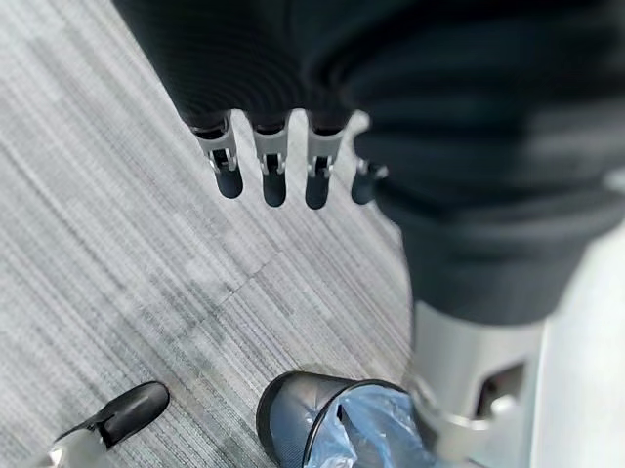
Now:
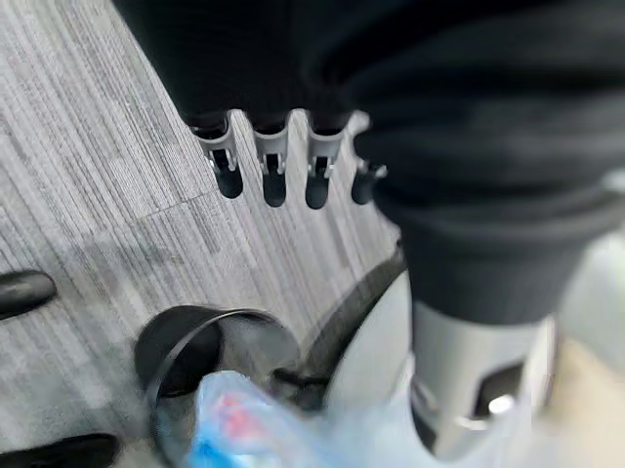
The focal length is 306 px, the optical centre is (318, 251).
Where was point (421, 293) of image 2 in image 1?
on the gripper
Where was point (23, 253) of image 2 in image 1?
[138, 367]
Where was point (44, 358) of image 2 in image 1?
[175, 456]
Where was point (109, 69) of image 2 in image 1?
[161, 186]
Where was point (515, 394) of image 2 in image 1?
on the gripper
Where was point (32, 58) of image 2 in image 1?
[100, 201]
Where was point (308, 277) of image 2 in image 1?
[382, 310]
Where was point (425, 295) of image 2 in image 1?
on the gripper
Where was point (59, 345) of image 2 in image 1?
[184, 441]
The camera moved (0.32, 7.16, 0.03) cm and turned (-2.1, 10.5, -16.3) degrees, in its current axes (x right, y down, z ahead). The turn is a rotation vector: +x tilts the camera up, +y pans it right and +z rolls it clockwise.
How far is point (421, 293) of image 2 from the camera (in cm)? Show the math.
Same point in image 1: it moves with the camera, so can't triangulate
Depth by eye ≈ 6.9 cm
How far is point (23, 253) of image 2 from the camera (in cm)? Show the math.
Same point in image 1: (138, 367)
Lens distortion: small
Corrected for the turn = (138, 367) rotated by (2.1, -10.5, 16.3) degrees = (26, 300)
Shift in y = 300 - 253 = 47 px
Pixels from centre = 300 - 251 = 49 px
Depth = (focal length * move down - pixels from centre * move ahead) / shift = (306 * 7.16 - 49 * 0.03) / 47 = (2190.96 - 1.47) / 47 = 2189.49 / 47 = 46.6 cm
